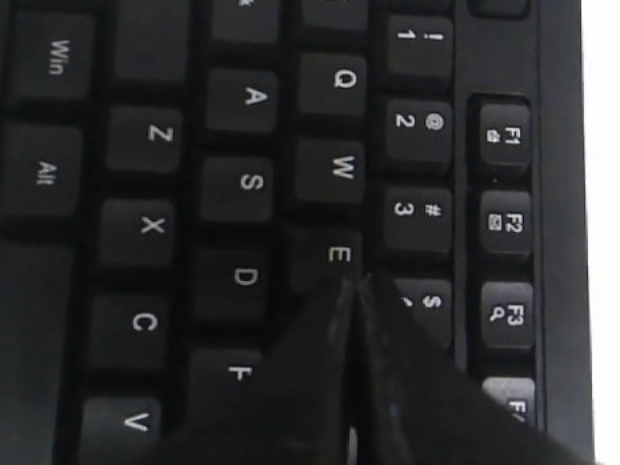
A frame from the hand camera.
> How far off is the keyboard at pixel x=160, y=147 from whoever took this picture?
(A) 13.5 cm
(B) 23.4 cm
A
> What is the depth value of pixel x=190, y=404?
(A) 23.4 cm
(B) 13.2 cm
B
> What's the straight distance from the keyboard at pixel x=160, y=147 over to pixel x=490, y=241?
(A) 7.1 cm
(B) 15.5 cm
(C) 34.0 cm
A
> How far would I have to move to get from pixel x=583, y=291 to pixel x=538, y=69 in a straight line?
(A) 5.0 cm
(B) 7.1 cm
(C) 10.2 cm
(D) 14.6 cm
A
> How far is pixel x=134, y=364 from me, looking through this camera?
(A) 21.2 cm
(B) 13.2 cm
B
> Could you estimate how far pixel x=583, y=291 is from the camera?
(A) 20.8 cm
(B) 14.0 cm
B
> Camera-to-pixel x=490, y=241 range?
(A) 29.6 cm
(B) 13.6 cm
B
